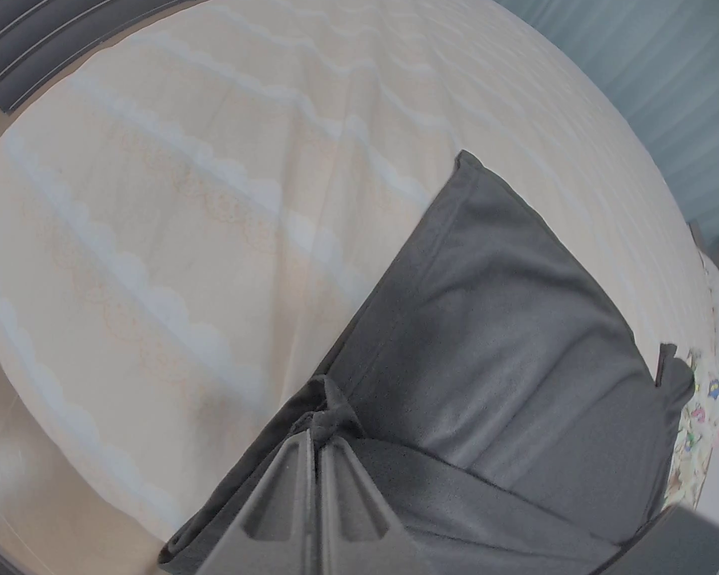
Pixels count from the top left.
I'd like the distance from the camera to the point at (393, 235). 146 millimetres from the camera.
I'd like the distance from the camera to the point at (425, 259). 141 millimetres from the camera.
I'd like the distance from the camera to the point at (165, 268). 105 millimetres from the camera.
